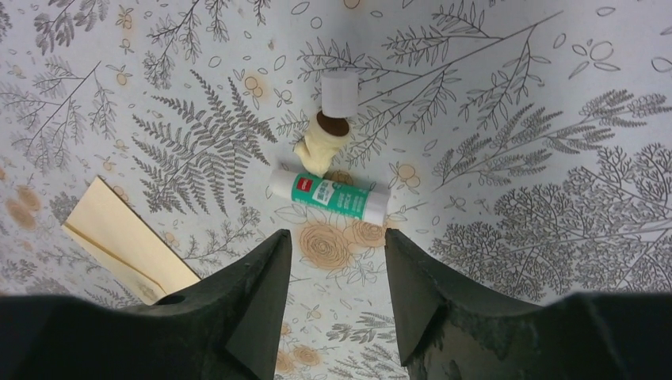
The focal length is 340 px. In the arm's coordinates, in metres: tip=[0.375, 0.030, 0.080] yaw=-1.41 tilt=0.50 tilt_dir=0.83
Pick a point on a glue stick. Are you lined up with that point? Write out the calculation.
Glue stick: pixel (330, 195)
Spot straight below the gripper: (377, 169)
Offset right in the picture ≈ -0.026 m
Offset up in the picture ≈ -0.014 m
Picture right, in the arm's axes = (cos(yaw), sin(yaw)) = (cos(-1.41), sin(-1.41)) = (0.160, -0.987)
Picture up, in the arm's axes = (-sin(yaw), cos(yaw)) = (0.987, 0.160)
Move = offset right × picture right + offset up × picture up = -0.026 × (0.160, -0.987) + (-0.014) × (0.987, 0.160) = (-0.018, 0.023) m
Goal = tip + move = (0.375, 0.030) + (-0.018, 0.023) = (0.357, 0.053) m
Distance to move = √((-0.018)² + 0.023²) = 0.029 m
Lined up (within 0.02 m)? 0.029 ≥ 0.02, so no
